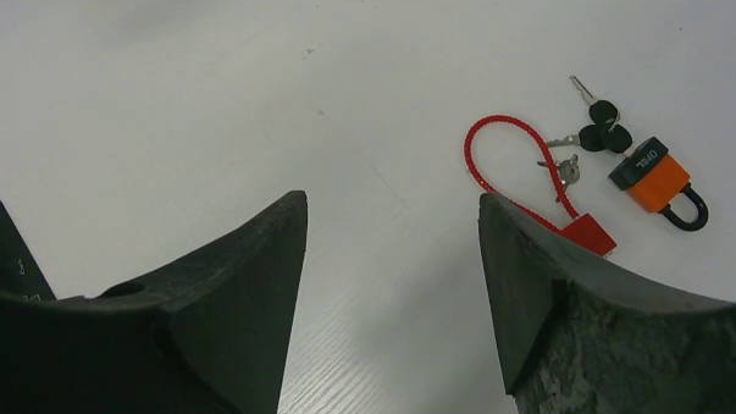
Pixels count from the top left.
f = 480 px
Could you work out how far sideways the hand must move to line up with the black-headed key near 590,139? Roughly is fine.
Answer:
Right by 6 in.
Compute the distance along the gripper's forward axis from the finger tips to the black-headed key near 590,139. Roughly is fine.
Answer:
7 in.
